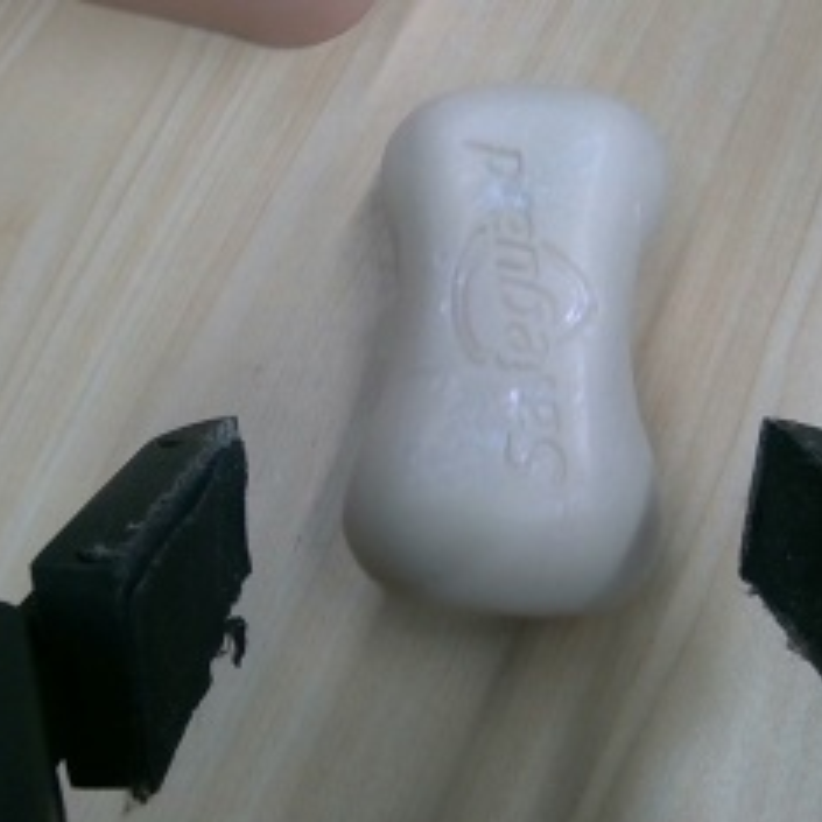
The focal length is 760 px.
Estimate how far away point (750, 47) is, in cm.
16.1
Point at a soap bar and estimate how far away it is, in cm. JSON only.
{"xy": [505, 344], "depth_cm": 11.6}
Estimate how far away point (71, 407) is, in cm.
15.4
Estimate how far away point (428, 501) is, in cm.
11.2
